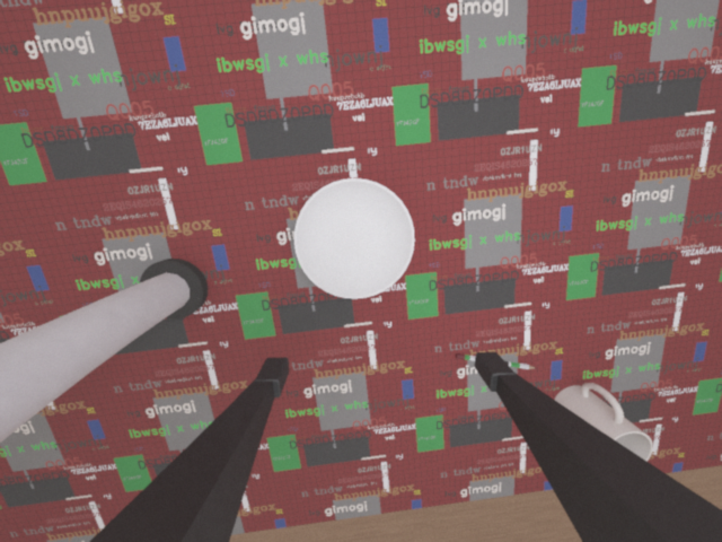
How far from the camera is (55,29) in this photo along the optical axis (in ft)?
1.179

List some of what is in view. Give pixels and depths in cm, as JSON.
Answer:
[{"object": "pencil", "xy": [511, 364], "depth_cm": 49.8}, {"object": "bowl", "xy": [354, 238], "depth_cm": 43.7}, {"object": "mug", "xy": [606, 417], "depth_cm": 45.2}]

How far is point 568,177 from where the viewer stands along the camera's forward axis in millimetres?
438

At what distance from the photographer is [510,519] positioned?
1.731 metres

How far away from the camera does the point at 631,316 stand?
49.9 centimetres

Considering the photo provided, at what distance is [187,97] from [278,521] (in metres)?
0.738

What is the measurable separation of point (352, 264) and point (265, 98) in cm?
25.6

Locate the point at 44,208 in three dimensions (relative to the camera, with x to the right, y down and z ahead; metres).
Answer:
(-0.444, -0.088, 0.406)

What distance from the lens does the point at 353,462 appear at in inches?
21.17

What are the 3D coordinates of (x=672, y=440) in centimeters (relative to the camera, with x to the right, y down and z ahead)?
(61.3, 33.4, 56.9)

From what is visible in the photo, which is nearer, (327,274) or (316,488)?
(327,274)

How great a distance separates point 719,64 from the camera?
0.412 meters

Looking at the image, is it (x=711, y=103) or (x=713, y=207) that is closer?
(x=711, y=103)

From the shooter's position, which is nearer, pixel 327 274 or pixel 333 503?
pixel 327 274

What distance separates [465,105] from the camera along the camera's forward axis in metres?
0.406

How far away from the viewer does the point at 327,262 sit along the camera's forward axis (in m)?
0.436

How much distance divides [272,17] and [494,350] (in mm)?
589

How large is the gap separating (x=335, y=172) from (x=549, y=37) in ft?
1.118
